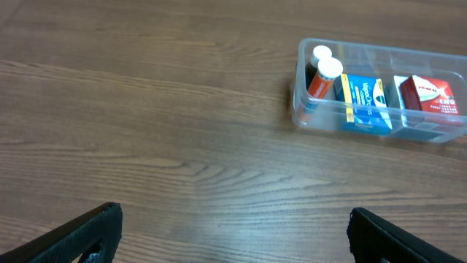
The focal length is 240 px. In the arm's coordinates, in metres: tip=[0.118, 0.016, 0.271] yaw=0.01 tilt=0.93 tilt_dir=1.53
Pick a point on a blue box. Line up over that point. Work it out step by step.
Blue box: pixel (359, 88)
Where the gripper would land: (219, 242)
Offset right in the image: about 0.253 m
Offset up in the image: about 0.261 m
Image right, in the arm's axes = (cos(yaw), sin(yaw)) = (cos(0.01), sin(0.01)) = (1.000, 0.010)
Image up, in the arm's axes = (-sin(yaw), cos(yaw)) = (-0.010, 1.000)
Move = offset right * image right + offset up * image up = 0.253 * (1.000, 0.010) + 0.261 * (-0.010, 1.000) = (0.250, 0.264) m
New position = tip + move = (0.118, 0.016) + (0.250, 0.264) = (0.368, 0.280) m
Length of the move = sqrt(0.250^2 + 0.264^2) = 0.364 m
Lined up to begin with (within 0.02 m)? 0.364 >= 0.02, so no
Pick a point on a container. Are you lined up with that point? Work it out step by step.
Container: pixel (370, 61)
Where the gripper would land: (219, 242)
Offset right in the image: about 0.264 m
Offset up in the image: about 0.299 m
Image right, in the arm's axes = (cos(yaw), sin(yaw)) = (cos(0.01), sin(0.01)) = (1.000, 0.010)
Image up, in the arm's axes = (-sin(yaw), cos(yaw)) = (-0.010, 1.000)
Move = offset right * image right + offset up * image up = 0.264 * (1.000, 0.010) + 0.299 * (-0.010, 1.000) = (0.261, 0.302) m
New position = tip + move = (0.118, 0.016) + (0.261, 0.302) = (0.379, 0.318) m
Length of the move = sqrt(0.261^2 + 0.302^2) = 0.399 m
Lined up (within 0.02 m)? 0.399 >= 0.02, so no
